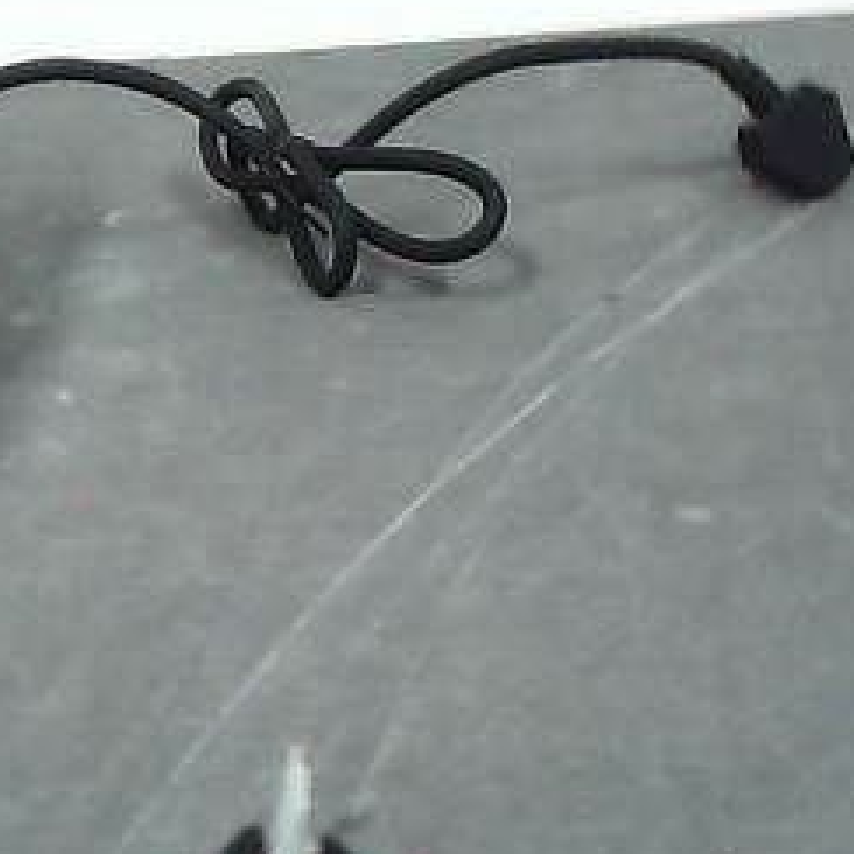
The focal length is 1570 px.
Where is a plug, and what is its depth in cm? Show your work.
Pixel: (796, 148)
Edge pixels: (776, 103), (822, 193)
Apparent size = √((822 − 776)² + (193 − 103)²) = 101 px
True size ≈ 3.2 cm
Distance from the camera = focal length × true size ÷ apparent size = 1570 × 3.2 ÷ 101 = 49.7 cm
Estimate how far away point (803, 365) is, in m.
0.43
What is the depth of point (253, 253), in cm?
52.9
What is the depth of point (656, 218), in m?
0.52
